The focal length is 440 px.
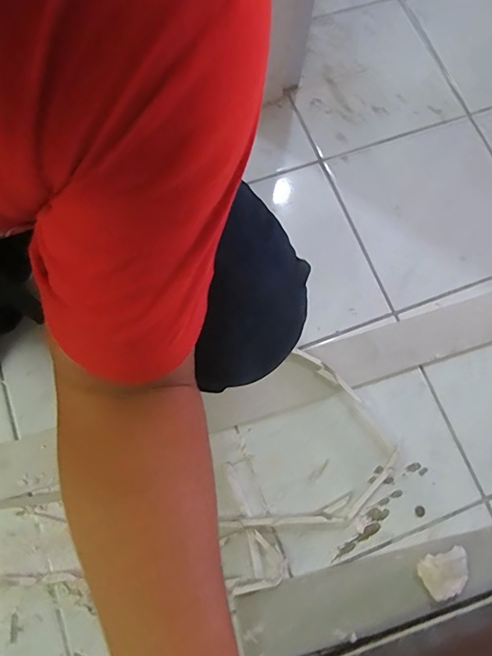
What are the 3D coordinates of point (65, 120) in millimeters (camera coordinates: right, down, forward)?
(-64, -74, 157)

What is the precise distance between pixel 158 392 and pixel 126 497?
64 mm

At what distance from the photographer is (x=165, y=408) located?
281 mm

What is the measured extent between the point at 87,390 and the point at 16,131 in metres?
0.165

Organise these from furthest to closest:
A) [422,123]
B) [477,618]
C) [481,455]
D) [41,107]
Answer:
[422,123]
[481,455]
[477,618]
[41,107]

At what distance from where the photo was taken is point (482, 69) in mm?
864

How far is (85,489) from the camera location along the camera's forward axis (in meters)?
0.259

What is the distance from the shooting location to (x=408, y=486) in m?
0.634

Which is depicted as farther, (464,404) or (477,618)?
(464,404)

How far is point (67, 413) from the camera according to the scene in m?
0.288

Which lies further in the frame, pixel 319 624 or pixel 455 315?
pixel 455 315

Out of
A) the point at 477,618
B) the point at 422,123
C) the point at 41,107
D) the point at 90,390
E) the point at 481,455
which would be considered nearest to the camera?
the point at 41,107

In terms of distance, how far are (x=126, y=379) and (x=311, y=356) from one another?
0.428m

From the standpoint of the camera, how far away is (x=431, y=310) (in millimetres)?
703

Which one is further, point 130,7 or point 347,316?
point 347,316

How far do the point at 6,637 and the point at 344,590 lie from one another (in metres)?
0.439

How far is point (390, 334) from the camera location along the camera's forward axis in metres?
0.688

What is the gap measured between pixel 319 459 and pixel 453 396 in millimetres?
229

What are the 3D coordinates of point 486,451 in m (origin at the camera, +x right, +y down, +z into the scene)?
(0.356, 0.183, 0.656)

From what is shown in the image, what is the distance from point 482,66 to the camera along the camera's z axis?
86.3 cm

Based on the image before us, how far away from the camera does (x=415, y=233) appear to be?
2.465ft

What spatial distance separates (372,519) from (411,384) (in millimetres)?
204

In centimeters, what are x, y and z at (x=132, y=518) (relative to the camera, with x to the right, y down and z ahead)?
(-6.4, 10.7, 25.0)
